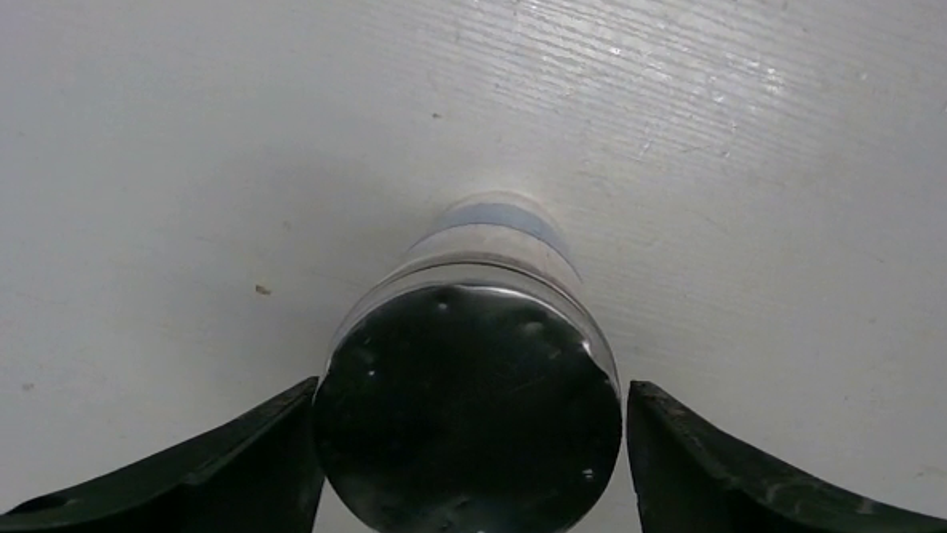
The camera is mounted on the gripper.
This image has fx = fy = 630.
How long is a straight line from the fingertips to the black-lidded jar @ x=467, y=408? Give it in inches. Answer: It measures 1.5 inches.
